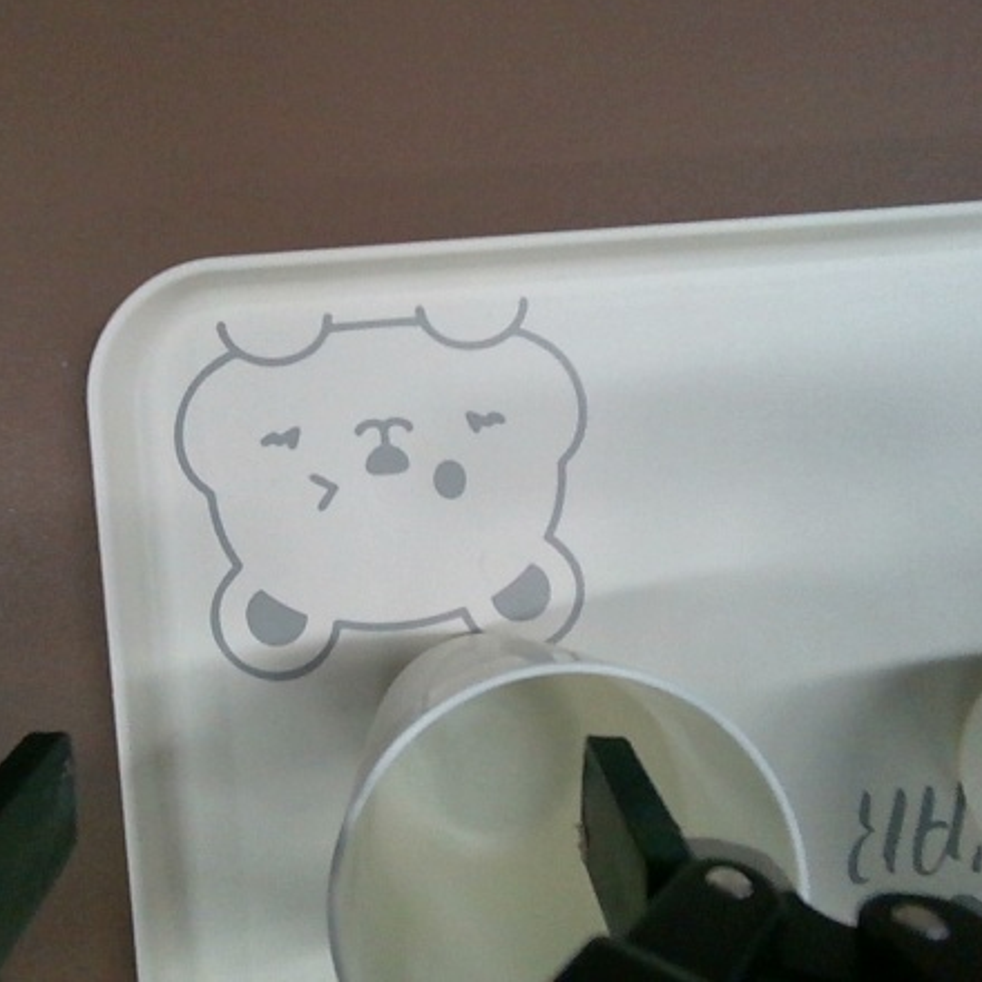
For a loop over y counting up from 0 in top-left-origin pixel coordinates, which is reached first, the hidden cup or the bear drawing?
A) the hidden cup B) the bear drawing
B
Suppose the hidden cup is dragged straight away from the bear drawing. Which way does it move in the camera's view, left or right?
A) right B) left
A
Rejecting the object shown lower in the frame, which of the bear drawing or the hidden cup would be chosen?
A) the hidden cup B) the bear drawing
B
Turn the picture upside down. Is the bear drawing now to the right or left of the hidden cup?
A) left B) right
B
